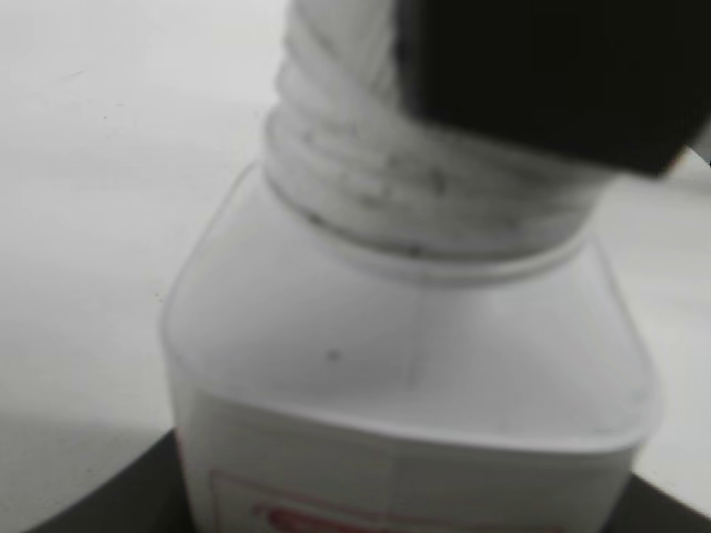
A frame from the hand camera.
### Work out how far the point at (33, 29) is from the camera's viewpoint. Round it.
About 0.36 m.

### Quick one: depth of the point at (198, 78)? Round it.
It's about 0.34 m away.

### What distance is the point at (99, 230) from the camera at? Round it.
That's 0.21 m.

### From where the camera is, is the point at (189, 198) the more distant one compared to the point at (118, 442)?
yes

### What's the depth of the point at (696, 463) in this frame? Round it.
Roughly 0.17 m.

